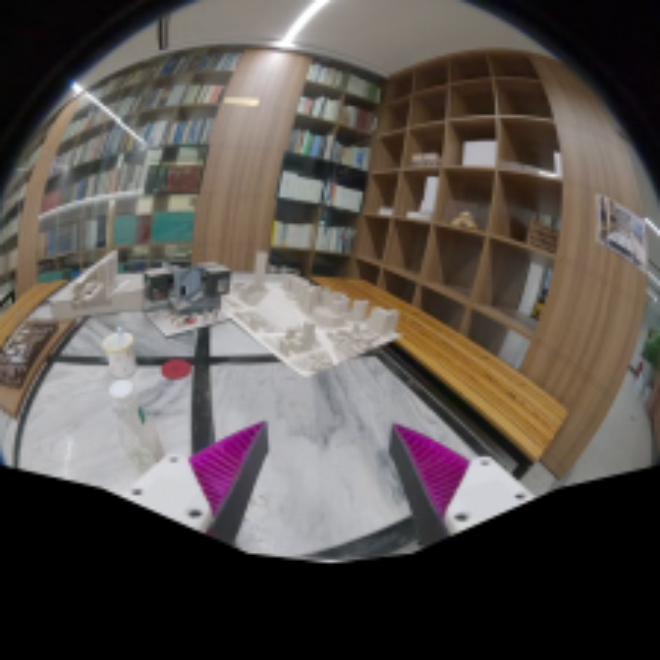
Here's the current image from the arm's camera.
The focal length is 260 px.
table pixel: (340, 443)
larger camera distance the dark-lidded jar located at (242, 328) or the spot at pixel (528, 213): Not in view
line length the spot at pixel (266, 251) to the wooden bench located at (467, 366): 201 cm
the spot at pixel (142, 204) to the spot at pixel (181, 207) dist: 43 cm
the pale bottle located at (122, 357) depth value: 48 cm
the small white cup depth value: 23 cm
